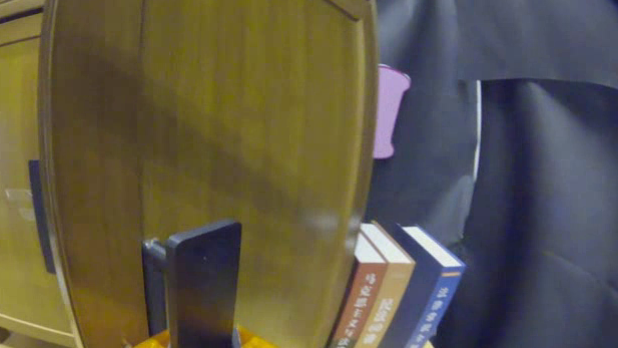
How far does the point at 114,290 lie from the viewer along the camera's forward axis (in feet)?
0.40

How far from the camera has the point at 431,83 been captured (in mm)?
951

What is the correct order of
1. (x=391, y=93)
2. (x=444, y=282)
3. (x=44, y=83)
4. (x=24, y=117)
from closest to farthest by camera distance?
(x=44, y=83)
(x=24, y=117)
(x=444, y=282)
(x=391, y=93)

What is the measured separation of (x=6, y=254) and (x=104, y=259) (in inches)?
13.58

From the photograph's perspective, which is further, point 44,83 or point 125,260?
point 125,260

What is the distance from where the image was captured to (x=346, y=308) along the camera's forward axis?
16.06 inches

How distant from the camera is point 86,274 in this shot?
0.360ft

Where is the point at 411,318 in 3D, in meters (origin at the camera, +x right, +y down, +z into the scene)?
(0.179, 0.241, 0.439)

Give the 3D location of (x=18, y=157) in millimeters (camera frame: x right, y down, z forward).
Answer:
(-322, -33, 251)

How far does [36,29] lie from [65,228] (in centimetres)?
32.0

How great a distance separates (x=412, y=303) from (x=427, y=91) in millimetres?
750

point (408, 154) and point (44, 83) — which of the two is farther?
point (408, 154)

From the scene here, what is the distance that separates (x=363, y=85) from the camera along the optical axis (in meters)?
0.30

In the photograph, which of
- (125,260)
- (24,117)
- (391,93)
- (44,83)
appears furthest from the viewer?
(391,93)

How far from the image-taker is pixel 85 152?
0.10 m

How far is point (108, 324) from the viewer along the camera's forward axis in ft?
0.39

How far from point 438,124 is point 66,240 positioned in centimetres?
104.7

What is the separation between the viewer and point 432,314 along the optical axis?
41.6 cm

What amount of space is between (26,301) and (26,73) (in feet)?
1.21

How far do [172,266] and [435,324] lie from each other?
476 millimetres

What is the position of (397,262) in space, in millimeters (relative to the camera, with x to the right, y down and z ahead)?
(125, 126, 403)

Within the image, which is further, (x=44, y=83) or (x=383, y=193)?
(x=383, y=193)

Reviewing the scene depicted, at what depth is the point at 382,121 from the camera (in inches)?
35.39
